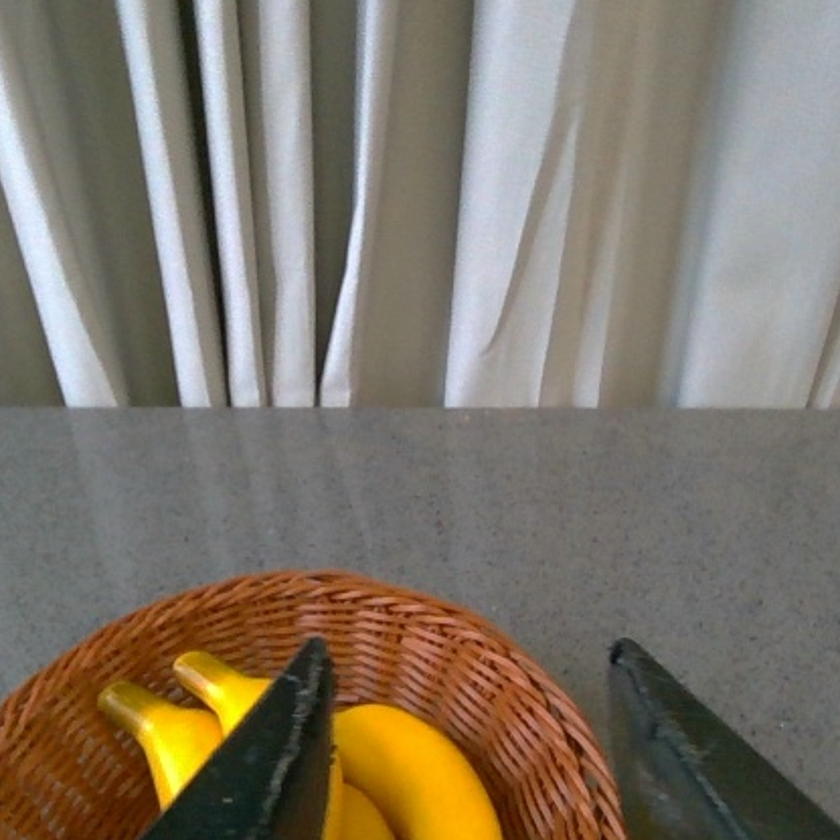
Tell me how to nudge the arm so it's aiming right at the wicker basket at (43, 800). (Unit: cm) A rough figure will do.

Left: 15 cm / down: 19 cm

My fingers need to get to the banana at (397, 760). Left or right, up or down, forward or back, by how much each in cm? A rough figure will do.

Left: 1 cm / down: 18 cm / forward: 14 cm

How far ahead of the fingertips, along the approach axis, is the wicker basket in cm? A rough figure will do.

13 cm

